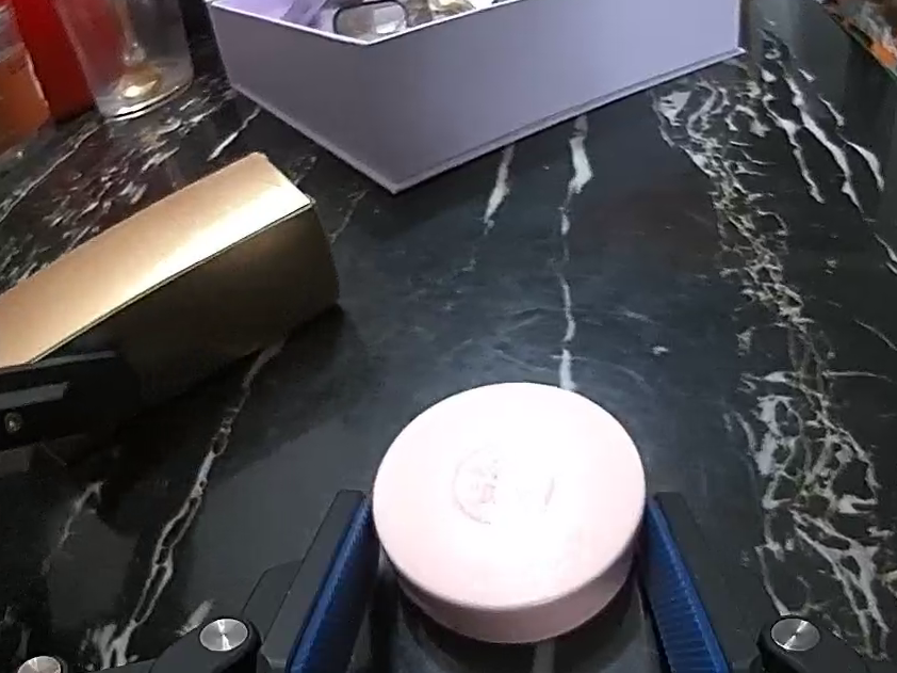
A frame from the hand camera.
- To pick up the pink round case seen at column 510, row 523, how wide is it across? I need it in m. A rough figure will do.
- 0.05 metres or so.
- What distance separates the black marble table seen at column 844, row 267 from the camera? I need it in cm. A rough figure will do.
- Roughly 18 centimetres.
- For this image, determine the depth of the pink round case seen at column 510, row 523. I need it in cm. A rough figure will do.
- The pink round case seen at column 510, row 523 sits about 11 centimetres away.
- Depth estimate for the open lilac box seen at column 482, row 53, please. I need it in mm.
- About 230 millimetres.
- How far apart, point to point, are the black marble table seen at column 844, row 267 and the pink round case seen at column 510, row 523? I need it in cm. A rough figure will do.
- My estimate is 14 centimetres.
